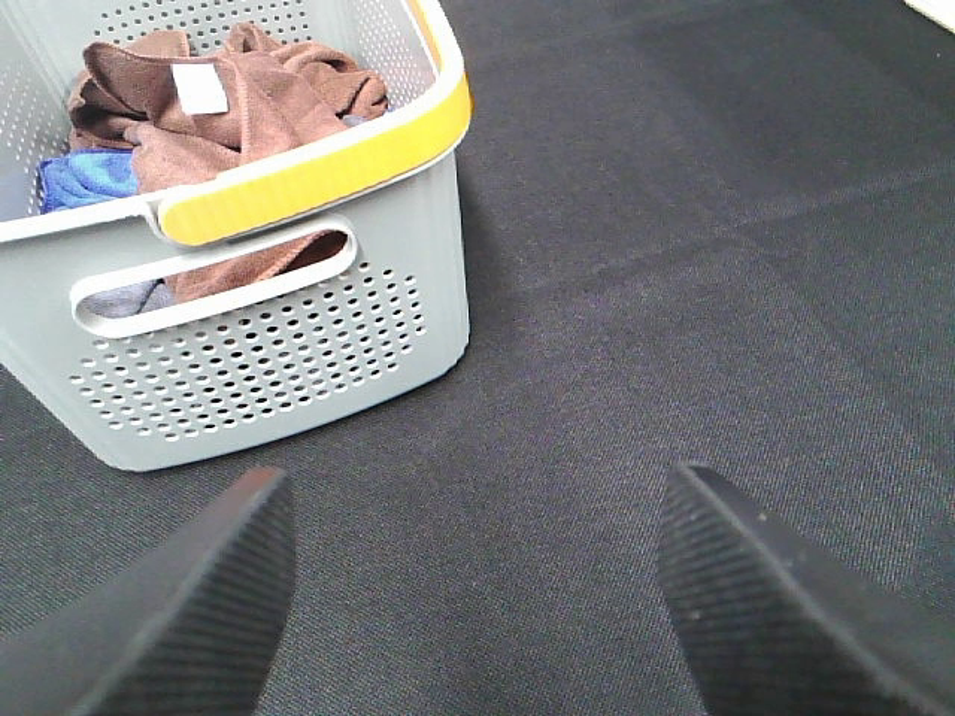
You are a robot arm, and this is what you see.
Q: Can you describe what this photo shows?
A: A plastic basket with small holes in its sides holds crumpled cloths and stands on a fabric-covered surface. The two gripper fingers can be seen at the bottom of the view, and the surface between them is empty.
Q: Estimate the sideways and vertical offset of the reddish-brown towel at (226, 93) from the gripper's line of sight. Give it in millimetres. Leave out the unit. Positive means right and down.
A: [-152, -43]
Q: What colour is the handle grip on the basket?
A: The handle grip is yellow.
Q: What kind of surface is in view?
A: A dark woven fabric
